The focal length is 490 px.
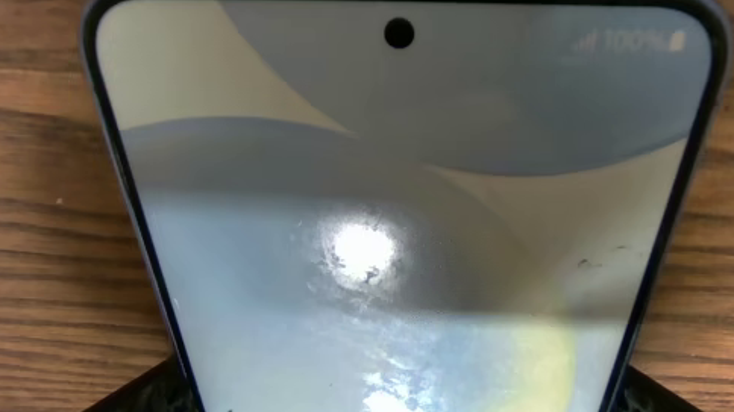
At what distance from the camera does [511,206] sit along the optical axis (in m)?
0.066

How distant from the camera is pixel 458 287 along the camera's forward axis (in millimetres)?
73

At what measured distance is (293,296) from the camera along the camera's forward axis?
0.078m

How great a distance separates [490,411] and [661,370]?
0.116 ft

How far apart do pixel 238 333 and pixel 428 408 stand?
36 mm

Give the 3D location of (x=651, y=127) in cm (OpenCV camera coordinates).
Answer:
(3.5, -1.0, 5.8)

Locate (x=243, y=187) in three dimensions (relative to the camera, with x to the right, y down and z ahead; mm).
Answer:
(-17, -3, 69)

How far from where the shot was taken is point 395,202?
0.068 metres

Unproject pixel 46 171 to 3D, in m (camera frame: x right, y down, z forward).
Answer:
(-0.049, -0.005, 0.079)

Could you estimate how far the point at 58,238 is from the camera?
8.6cm

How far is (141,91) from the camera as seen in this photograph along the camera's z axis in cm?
6.5

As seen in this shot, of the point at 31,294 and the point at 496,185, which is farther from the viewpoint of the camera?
the point at 31,294

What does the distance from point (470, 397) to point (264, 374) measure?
36 mm

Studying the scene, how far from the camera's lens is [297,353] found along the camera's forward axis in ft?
0.275

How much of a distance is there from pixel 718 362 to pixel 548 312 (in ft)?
0.142

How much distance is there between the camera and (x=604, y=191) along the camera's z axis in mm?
63

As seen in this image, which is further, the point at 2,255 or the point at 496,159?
the point at 2,255

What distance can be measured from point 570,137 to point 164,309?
68 millimetres

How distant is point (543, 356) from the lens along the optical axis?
7.9 centimetres

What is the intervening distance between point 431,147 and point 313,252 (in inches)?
0.94
